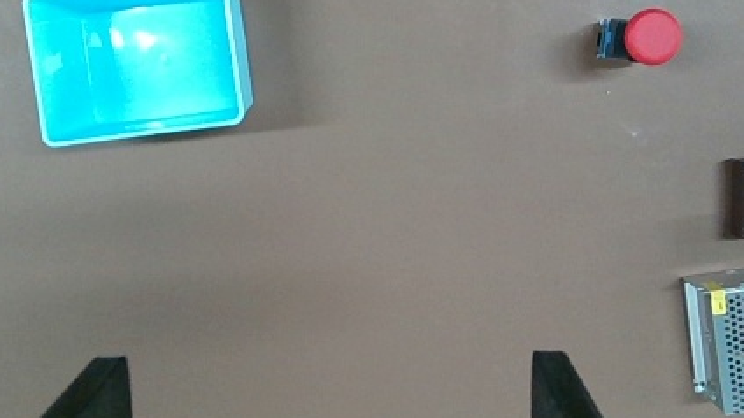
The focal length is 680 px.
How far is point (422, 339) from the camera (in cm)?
55.9
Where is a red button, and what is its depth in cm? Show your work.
Pixel: (655, 36)
Edges: (623, 36), (681, 36)
Size in the image = 681 - 623 = 58 px
Real size ≈ 4.0 cm
Depth = focal length · real size / size in the image = 680 · 4.0 / 58 = 46.9 cm
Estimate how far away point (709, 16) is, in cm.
53.4
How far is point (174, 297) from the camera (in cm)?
55.9
